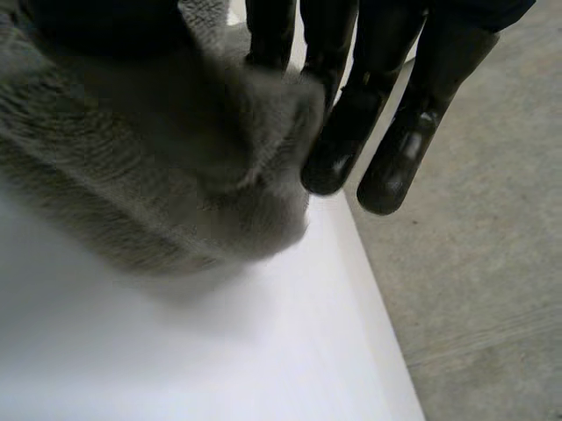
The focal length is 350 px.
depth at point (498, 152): 578 mm
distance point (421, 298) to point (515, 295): 127 mm
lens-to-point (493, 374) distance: 457 mm
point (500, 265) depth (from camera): 506 mm
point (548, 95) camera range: 574 mm
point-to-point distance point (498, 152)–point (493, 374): 349 mm
